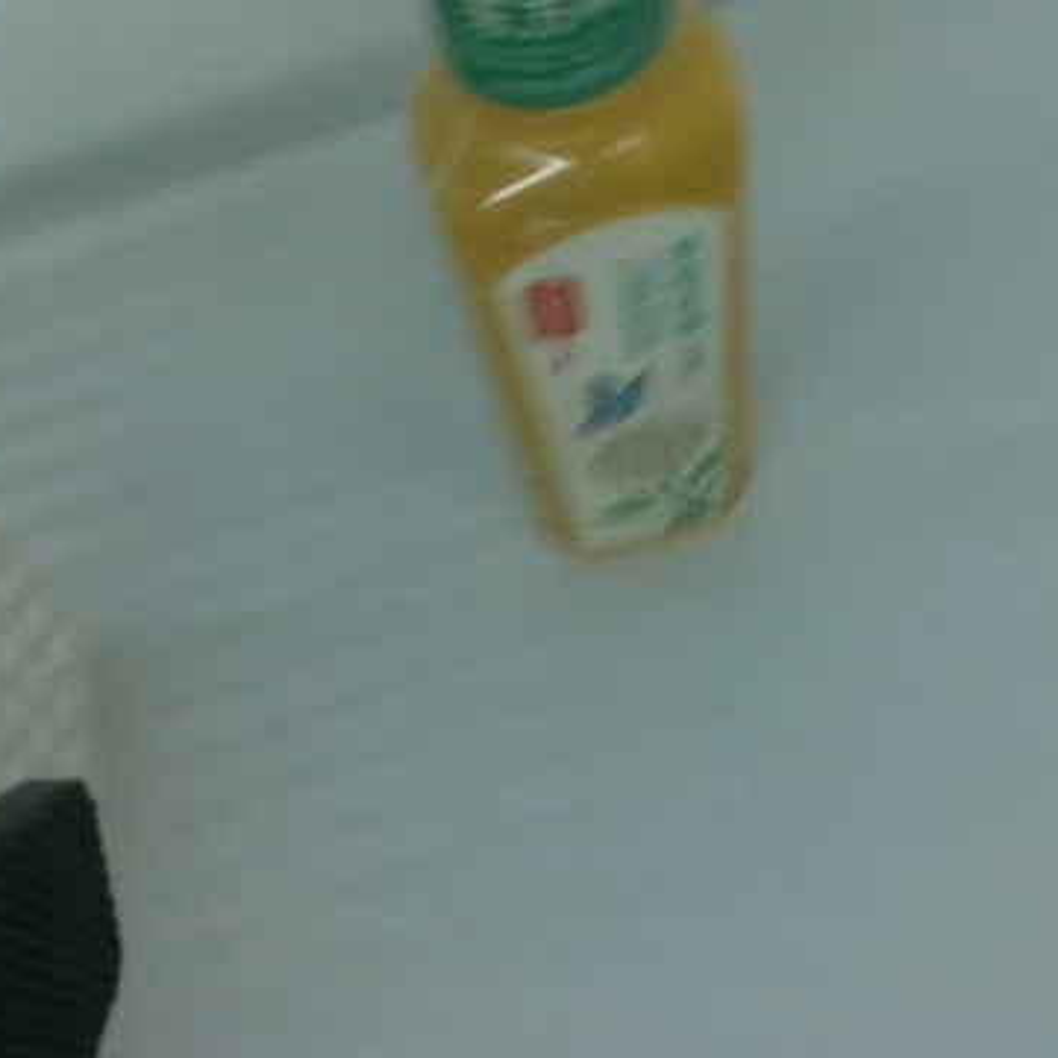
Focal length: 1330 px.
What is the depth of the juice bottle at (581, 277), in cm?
25.9
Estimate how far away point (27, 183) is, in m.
0.47
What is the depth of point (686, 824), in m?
0.31
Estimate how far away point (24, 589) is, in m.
0.31
